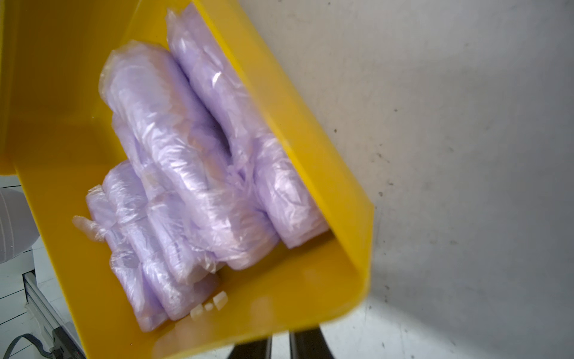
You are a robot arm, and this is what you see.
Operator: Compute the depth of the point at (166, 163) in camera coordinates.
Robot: 88 millimetres
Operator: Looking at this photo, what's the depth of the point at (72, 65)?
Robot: 148 millimetres
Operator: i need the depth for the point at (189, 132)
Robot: 89 millimetres
